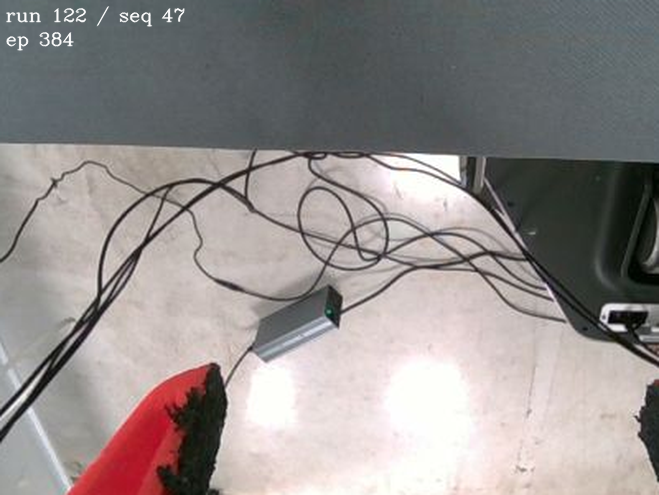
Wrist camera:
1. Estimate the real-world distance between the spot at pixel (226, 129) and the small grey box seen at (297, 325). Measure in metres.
1.19 m
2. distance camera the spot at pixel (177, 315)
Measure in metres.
1.53 m
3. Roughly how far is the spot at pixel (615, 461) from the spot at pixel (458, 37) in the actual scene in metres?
1.83 m
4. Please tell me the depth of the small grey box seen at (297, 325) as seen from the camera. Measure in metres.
1.38 m
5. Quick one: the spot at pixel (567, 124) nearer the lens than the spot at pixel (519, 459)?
yep
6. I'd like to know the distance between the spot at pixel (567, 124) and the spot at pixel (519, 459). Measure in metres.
1.73 m
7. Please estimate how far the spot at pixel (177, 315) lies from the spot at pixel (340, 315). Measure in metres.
0.41 m
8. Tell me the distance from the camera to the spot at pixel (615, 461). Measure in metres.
1.71 m
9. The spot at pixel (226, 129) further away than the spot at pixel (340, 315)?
nope
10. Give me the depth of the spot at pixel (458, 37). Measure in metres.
0.18 m
